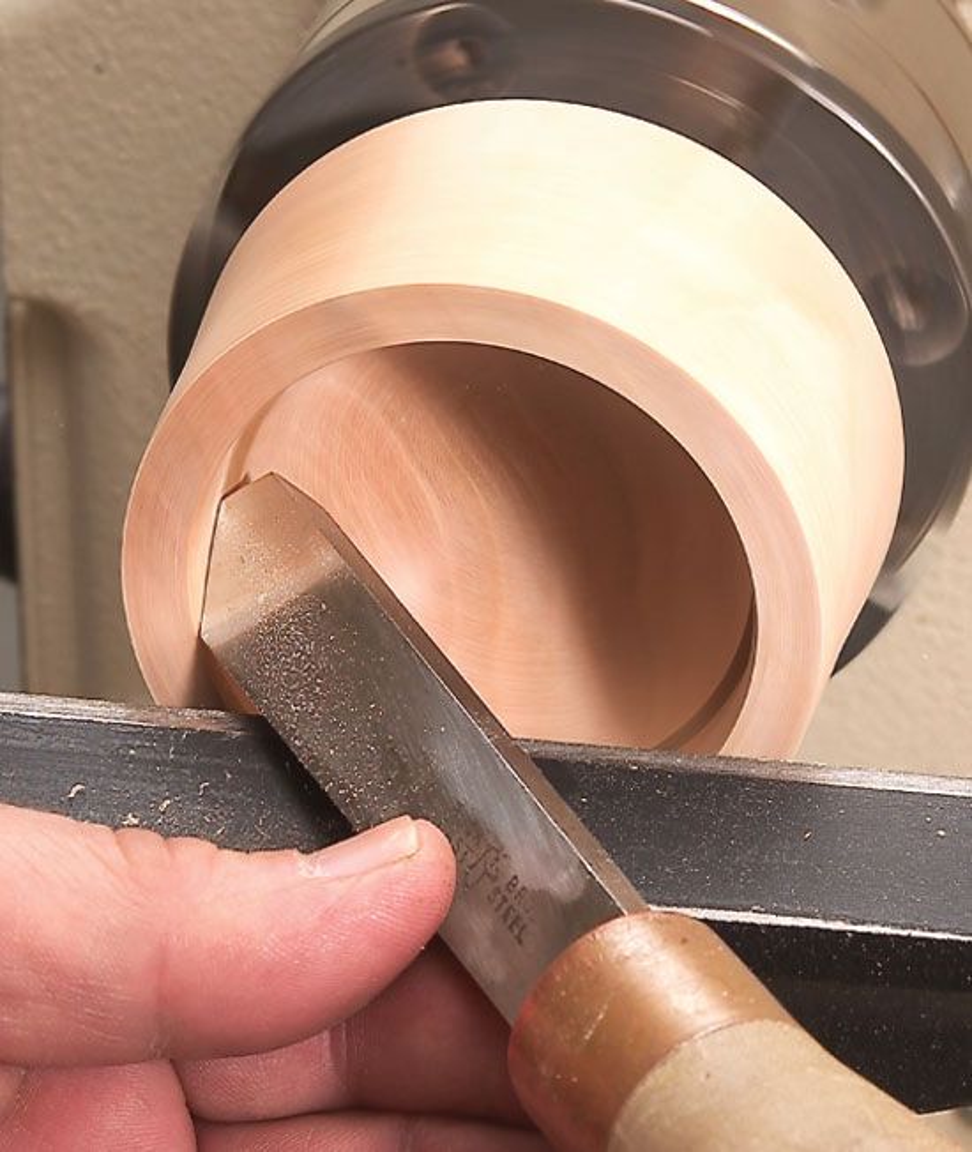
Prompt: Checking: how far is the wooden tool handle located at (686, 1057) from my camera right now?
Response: Around 20.7 cm.

